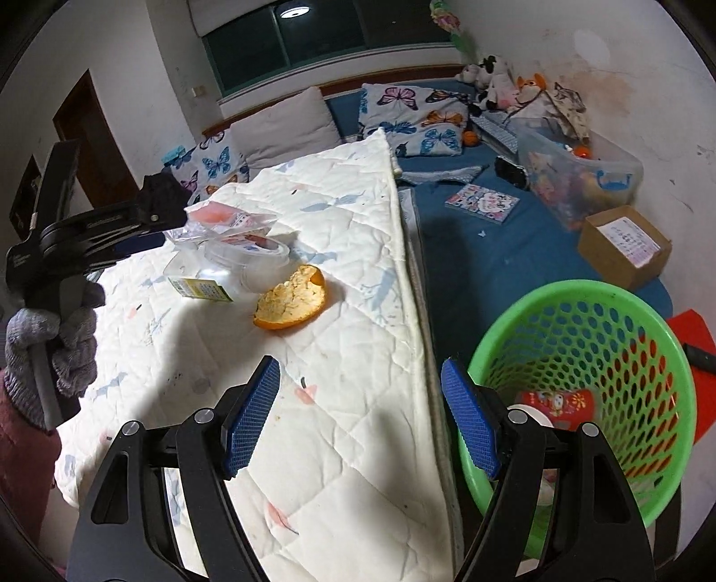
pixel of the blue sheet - 470,250
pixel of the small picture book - 483,203
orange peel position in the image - 291,305
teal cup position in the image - teal cup not visible
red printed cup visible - yes
